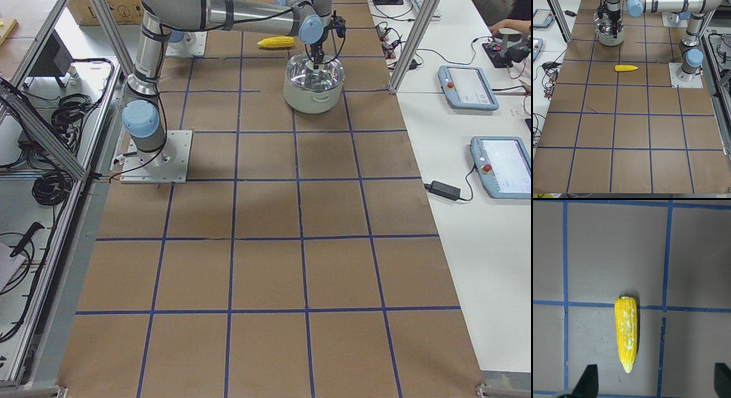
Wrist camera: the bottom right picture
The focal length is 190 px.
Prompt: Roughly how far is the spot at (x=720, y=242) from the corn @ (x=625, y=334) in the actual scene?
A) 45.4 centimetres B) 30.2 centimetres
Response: B

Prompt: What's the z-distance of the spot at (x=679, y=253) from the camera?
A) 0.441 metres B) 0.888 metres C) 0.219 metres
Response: A

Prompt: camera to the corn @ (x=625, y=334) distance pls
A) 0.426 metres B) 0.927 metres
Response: A

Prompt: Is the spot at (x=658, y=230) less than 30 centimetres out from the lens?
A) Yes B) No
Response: B

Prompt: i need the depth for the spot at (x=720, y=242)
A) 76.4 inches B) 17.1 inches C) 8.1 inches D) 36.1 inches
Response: B

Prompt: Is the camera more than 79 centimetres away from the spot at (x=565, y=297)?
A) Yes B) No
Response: B

